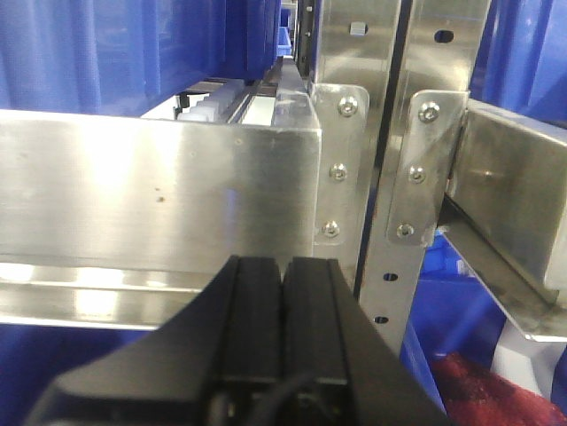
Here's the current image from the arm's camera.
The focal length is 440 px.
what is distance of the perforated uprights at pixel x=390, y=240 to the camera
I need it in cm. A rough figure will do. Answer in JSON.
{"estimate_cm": 35}
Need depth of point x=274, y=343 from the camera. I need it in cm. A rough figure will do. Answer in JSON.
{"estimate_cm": 8}
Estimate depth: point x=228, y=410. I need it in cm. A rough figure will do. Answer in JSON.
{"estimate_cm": 7}
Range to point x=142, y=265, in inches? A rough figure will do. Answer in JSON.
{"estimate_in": 8}
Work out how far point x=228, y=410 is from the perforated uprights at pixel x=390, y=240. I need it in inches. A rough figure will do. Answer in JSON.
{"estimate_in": 12}
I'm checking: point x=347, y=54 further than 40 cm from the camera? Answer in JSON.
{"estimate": false}
